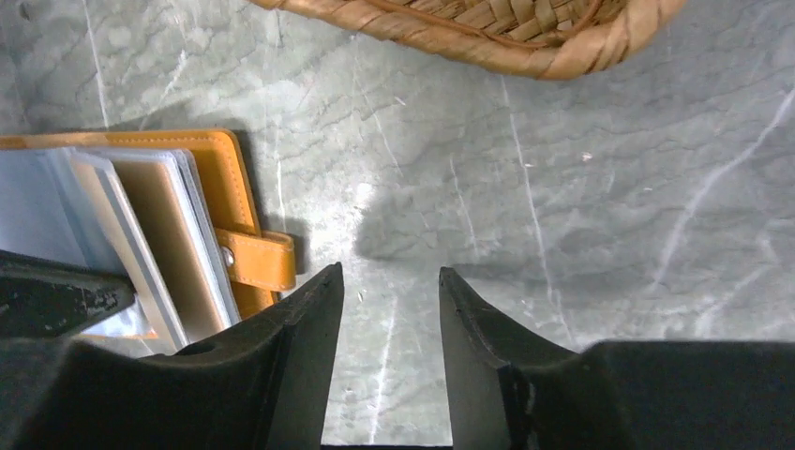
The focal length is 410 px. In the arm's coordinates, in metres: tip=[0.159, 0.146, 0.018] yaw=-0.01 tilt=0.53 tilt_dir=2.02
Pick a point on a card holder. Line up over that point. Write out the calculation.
Card holder: pixel (261, 262)
Where the gripper would land: (397, 260)
Offset right in the picture: about -0.053 m
Offset up in the picture: about -0.003 m
Picture right, in the arm's axes = (cos(yaw), sin(yaw)) = (cos(-0.01), sin(-0.01)) = (1.000, -0.010)
Picture up, in the arm's axes = (-sin(yaw), cos(yaw)) = (0.010, 1.000)
Move = offset right * picture right + offset up * picture up = -0.053 * (1.000, -0.010) + (-0.003) * (0.010, 1.000) = (-0.053, -0.002) m
New position = tip + move = (0.159, 0.146) + (-0.053, -0.002) = (0.106, 0.144) m
Distance to move = sqrt((-0.053)^2 + (-0.002)^2) = 0.053 m
Lined up before moving (within 0.02 m)? 0.053 >= 0.02, so no
